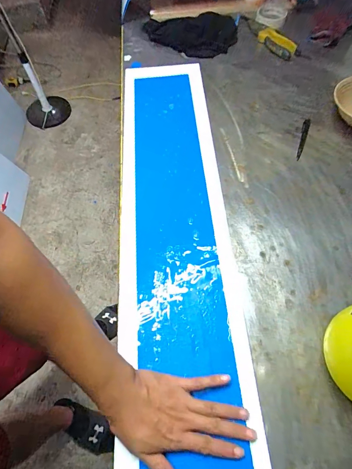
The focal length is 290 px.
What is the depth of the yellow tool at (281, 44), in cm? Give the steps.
Edge pixels: (261, 29), (297, 55)
True span across the view ~ 12.4 cm
Apparent span = sqrt((297 - 261)**2 + (55 - 29)**2) = 44 px
Depth = focal length * true span / apparent span = 290 * 12.4 / 44 = 81.7 cm
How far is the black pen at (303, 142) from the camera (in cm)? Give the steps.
Edge pixels: (308, 118), (296, 160)
True span across the view ~ 9.6 cm
Apparent span = sqrt((308 - 296)**2 + (160 - 118)**2) = 44 px
Depth = focal length * true span / apparent span = 290 * 9.6 / 44 = 63.3 cm
